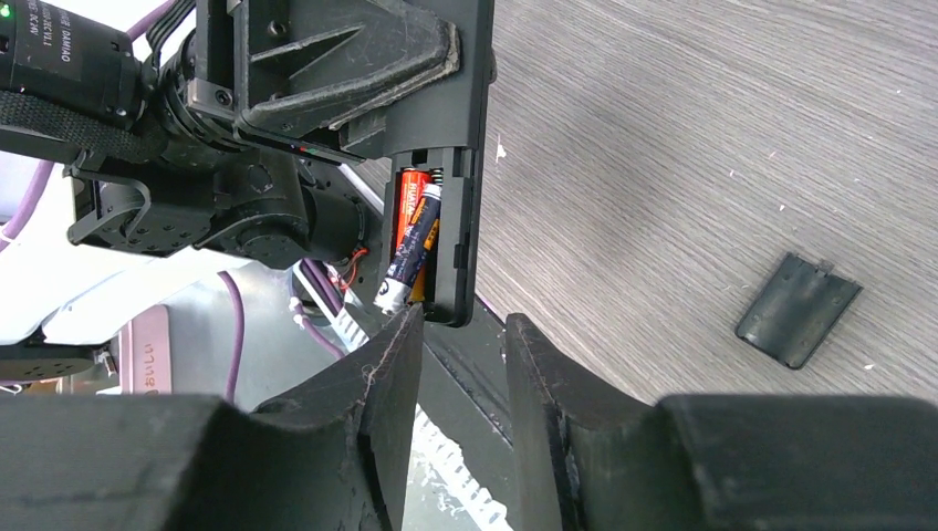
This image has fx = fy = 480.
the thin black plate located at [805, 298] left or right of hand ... right
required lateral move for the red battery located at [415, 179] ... left
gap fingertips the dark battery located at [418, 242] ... 2.8 centimetres
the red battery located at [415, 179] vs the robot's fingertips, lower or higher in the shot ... higher
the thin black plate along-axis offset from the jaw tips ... 7.2 centimetres
